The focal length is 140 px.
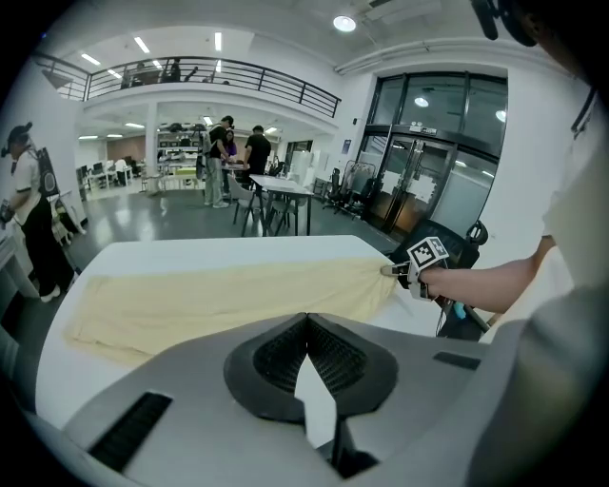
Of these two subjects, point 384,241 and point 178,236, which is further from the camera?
point 384,241

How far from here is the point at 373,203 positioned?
12.500ft

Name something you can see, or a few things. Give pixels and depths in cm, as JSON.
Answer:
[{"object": "pants", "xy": [220, 296], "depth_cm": 29.8}]

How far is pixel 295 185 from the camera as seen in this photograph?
200.6 cm

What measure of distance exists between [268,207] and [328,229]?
1.640 m

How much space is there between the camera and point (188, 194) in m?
3.060

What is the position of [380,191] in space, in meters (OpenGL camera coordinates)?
(2.024, 1.389, -3.588)

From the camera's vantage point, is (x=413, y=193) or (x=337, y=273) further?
(x=413, y=193)

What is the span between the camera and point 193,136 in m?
2.690

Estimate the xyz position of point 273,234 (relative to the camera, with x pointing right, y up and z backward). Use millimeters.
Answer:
(-496, 116, -2145)

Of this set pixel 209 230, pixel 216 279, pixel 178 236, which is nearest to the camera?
pixel 216 279

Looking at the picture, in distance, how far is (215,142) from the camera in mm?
2089

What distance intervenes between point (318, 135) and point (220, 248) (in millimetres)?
6409

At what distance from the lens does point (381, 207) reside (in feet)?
11.865

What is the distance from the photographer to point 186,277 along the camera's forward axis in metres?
0.310

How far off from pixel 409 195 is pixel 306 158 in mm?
3927

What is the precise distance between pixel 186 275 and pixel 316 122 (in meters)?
5.368

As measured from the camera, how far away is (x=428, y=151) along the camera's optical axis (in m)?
2.331
